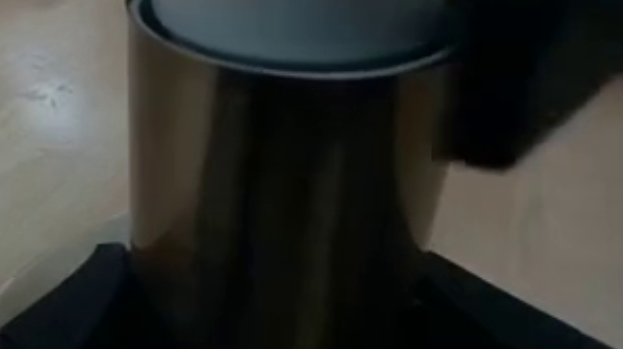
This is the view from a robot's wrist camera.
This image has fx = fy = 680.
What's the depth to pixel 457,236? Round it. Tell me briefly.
Around 21 cm.
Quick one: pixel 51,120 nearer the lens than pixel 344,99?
No
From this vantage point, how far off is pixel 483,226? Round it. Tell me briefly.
The camera is 22 cm from pixel 483,226.
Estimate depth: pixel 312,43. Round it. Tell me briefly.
7 cm or so.
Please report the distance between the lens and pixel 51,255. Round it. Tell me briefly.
The camera is 16 cm from pixel 51,255.
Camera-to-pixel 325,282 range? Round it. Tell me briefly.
About 9 cm.
